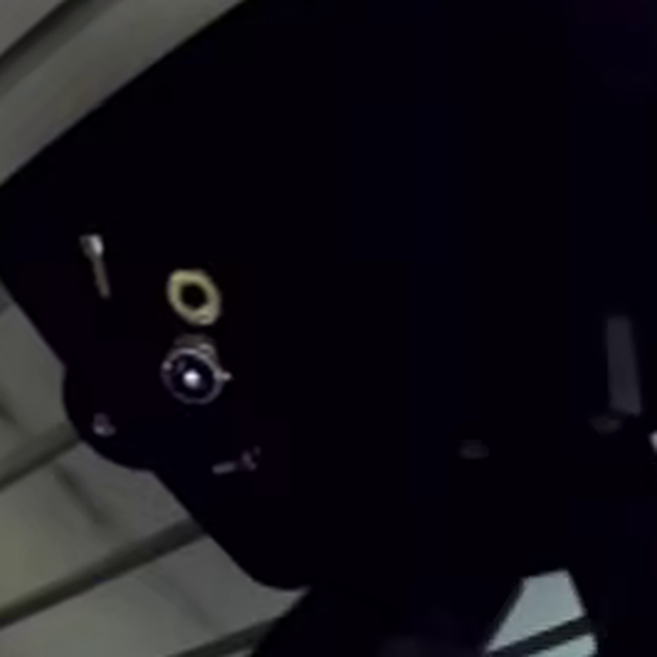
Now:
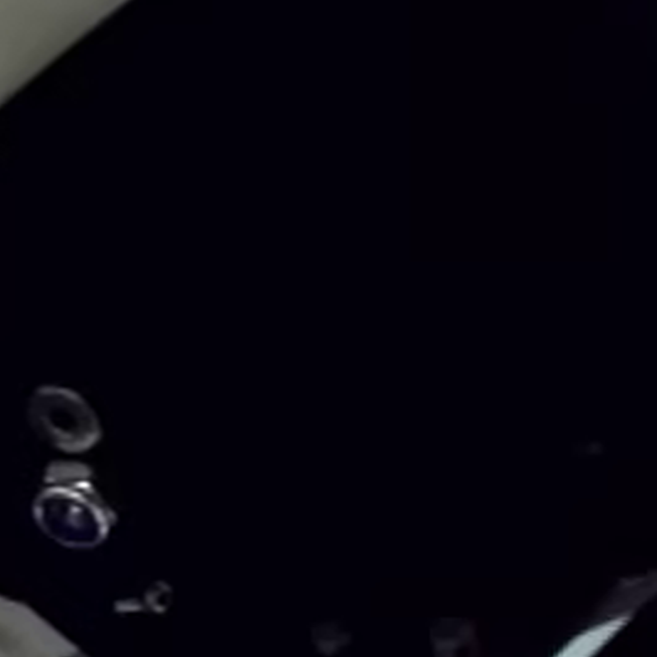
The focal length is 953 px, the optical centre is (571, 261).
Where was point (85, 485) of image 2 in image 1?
[207, 347]
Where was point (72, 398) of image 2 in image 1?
[203, 282]
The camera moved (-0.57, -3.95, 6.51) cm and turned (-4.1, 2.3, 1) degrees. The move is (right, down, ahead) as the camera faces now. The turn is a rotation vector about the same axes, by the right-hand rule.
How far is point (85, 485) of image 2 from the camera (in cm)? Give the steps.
Match in image 1: (207, 347)
Lens distortion: too large to triangulate
Estimated depth ~ 17.8 cm
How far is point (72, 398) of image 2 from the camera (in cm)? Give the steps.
Match in image 1: (203, 282)
Lens distortion: too large to triangulate
Estimated depth ~ 17.5 cm
